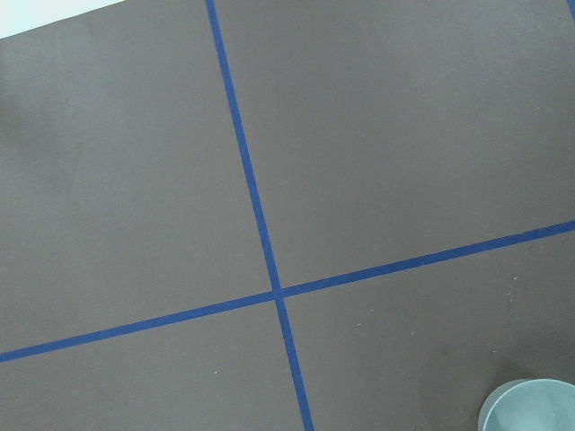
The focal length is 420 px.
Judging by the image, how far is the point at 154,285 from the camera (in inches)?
18.69

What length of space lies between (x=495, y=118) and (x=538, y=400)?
0.300 m

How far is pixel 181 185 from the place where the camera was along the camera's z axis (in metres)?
0.485

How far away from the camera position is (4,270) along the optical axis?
0.493 m

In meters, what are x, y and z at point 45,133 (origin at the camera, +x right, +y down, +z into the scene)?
(-0.295, -0.103, 0.508)

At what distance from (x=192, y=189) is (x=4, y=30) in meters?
0.330

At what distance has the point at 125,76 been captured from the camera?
0.507 m

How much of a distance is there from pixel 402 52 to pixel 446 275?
0.257 m

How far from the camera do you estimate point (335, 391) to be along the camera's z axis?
444 mm

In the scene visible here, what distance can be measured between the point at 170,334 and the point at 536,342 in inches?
15.42

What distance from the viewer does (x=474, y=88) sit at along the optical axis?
1.530 ft

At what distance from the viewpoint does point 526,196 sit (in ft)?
1.470

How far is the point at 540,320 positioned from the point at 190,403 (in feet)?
1.258

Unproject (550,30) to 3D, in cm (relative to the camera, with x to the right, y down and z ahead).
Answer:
(29.6, -21.1, 46.6)

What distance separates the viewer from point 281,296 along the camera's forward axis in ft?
1.511

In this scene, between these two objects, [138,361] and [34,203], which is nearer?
[138,361]

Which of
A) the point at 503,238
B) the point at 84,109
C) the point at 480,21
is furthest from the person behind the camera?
the point at 84,109

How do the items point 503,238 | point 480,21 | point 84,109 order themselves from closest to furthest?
point 503,238 < point 480,21 < point 84,109

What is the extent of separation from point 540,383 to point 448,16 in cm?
41.2

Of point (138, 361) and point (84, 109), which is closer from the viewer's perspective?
point (138, 361)

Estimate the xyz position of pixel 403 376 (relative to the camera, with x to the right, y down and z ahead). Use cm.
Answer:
(12.3, 16.8, 43.9)

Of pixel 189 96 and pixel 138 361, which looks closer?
pixel 138 361

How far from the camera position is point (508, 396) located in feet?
1.398
